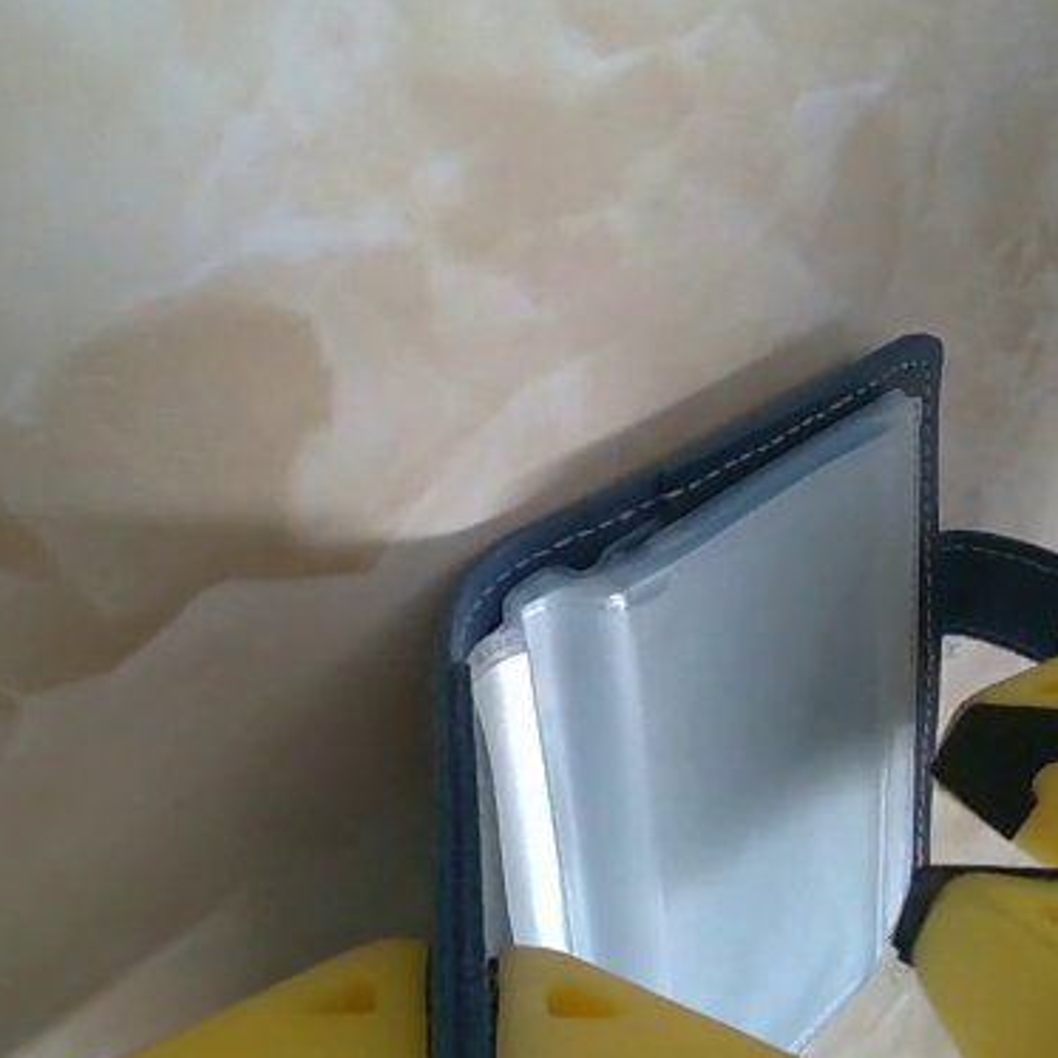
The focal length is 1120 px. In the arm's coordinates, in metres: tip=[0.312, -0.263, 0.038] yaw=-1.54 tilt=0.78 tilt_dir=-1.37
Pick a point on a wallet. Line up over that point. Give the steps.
Wallet: at (690, 665)
Spot straight below the gripper: (298, 889)
Gap right in the picture ≈ 0.048 m
Gap up in the picture ≈ 0.014 m
Picture right, in the arm's axes = (cos(yaw), sin(yaw)) = (cos(-1.54), sin(-1.54)) = (0.031, -1.000)
Picture up, in the arm's axes = (-sin(yaw), cos(yaw)) = (1.000, 0.031)
Move = gap right · picture right + gap up · picture up = 0.048 · (0.031, -1.000) + 0.014 · (1.000, 0.031) = (0.015, -0.048) m
Goal = tip + move = (0.312, -0.263) + (0.015, -0.048) = (0.327, -0.311) m
Length of the move = √(0.015² + (-0.048)²) = 0.050 m
Lined up already (within 0.02 m)? 0.050 ≥ 0.02, so no
